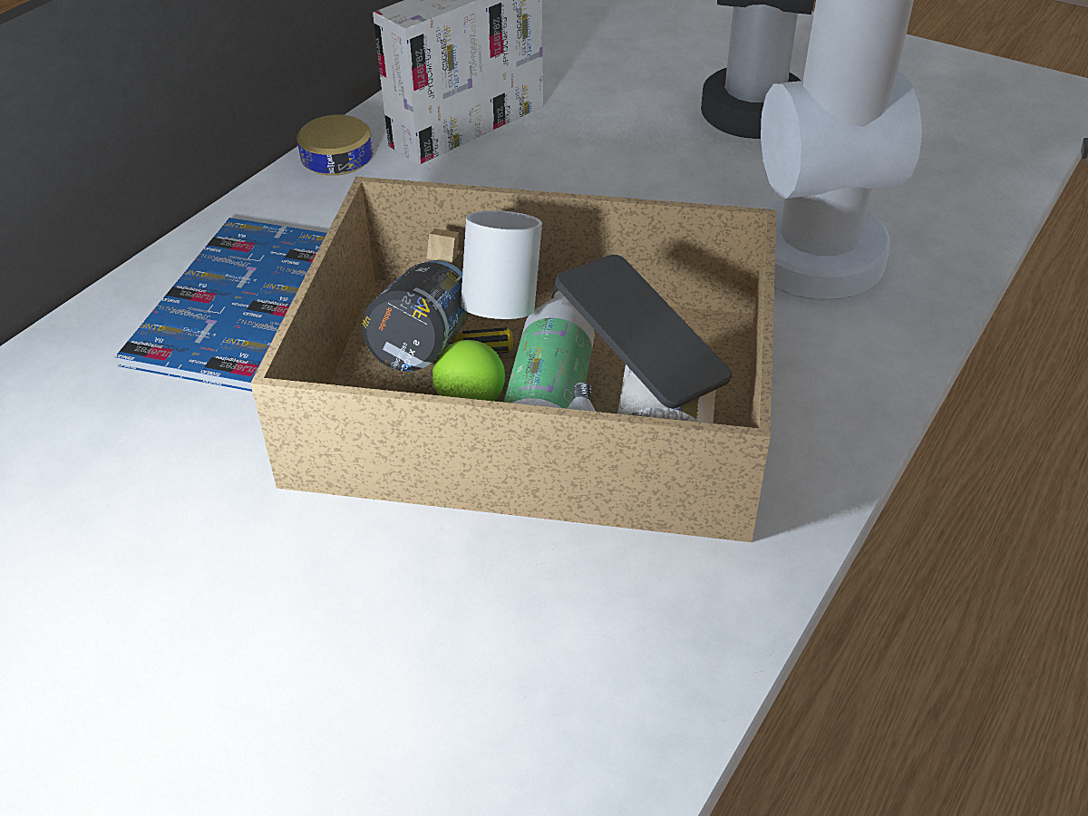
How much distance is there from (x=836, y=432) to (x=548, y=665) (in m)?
0.35

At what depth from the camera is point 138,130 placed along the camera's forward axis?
1339 millimetres

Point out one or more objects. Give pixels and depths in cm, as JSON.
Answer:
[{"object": "block", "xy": [442, 245], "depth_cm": 109.2}, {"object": "book", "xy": [225, 306], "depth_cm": 115.4}]

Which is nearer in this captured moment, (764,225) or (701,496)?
(701,496)

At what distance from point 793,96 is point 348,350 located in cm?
47.7

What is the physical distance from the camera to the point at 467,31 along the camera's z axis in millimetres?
1308

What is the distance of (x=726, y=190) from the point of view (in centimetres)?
131.6

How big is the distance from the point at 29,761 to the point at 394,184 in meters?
0.59

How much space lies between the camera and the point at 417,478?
3.130ft

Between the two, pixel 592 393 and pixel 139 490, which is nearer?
pixel 139 490

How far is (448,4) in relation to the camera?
1289 millimetres

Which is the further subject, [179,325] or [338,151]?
[338,151]

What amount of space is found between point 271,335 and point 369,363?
10.2 cm

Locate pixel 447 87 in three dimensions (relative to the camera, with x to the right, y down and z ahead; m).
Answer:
(-0.110, -0.365, 1.330)

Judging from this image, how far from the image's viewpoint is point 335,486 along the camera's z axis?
0.98 metres

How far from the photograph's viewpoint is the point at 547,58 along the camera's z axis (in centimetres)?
155.1

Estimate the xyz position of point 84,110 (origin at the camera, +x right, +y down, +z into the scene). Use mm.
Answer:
(-497, -323, 1266)

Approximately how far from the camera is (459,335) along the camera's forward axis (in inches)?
43.18
